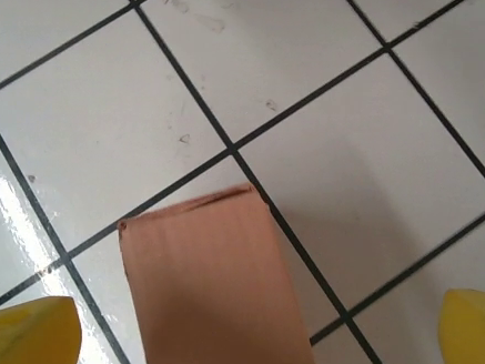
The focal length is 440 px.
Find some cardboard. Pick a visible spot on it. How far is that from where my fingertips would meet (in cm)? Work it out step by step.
Where the fingertips would meet: at (256, 316), depth ≈ 9.3 cm
Cardboard: at (196, 238), depth ≈ 11.8 cm
Ahead = object depth - fingertip depth = 11.8 - 9.3 = 2.5 cm
Right of the fingertips ≈ -1.6 cm
Down from the fingertips ≈ -1.2 cm
Total distance = √(ahead² + right² + down²) = √(2.5² + (-1.6)² + (-1.2)²) = 3.2 cm
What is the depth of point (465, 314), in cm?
8.2
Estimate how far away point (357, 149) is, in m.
0.226
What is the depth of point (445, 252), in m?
0.215
